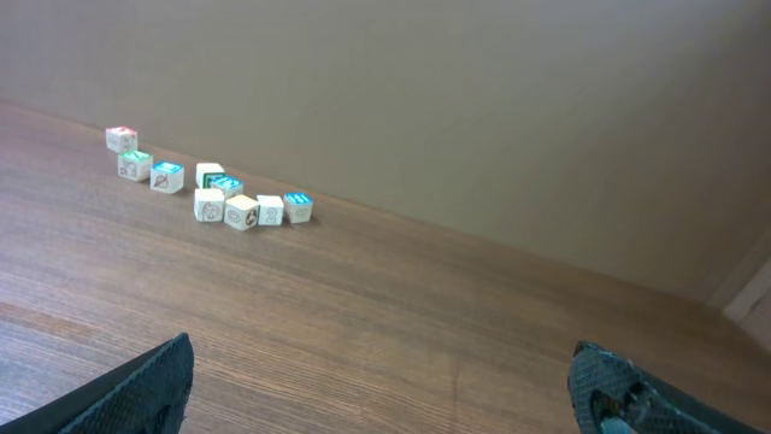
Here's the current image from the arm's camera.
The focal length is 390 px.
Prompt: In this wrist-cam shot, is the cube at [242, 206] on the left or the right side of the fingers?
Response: left

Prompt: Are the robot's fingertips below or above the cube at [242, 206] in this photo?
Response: below

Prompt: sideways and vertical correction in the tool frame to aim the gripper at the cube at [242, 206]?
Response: left: 17.1 cm / down: 11.5 cm

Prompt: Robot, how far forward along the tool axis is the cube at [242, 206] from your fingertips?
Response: 36.1 cm

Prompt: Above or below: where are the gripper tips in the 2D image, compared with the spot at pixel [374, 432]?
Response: above

